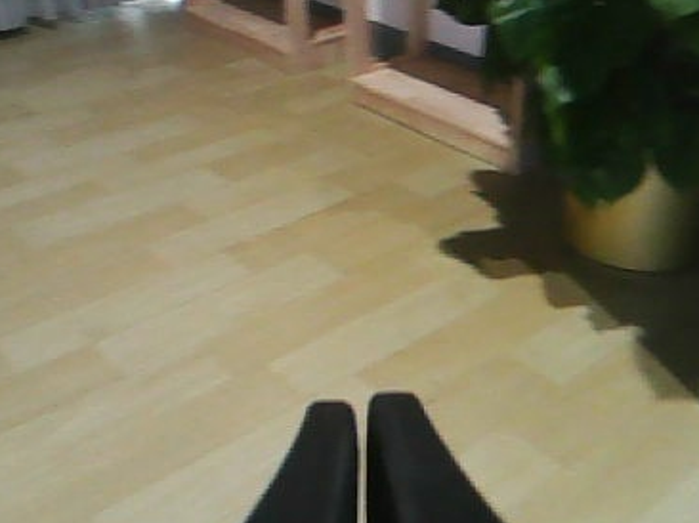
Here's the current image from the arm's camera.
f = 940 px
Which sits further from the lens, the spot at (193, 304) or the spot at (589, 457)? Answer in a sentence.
It's the spot at (193, 304).
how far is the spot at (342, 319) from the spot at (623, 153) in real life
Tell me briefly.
About 0.58 m apart.
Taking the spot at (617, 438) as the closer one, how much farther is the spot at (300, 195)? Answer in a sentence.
The spot at (300, 195) sits 0.71 m further back.
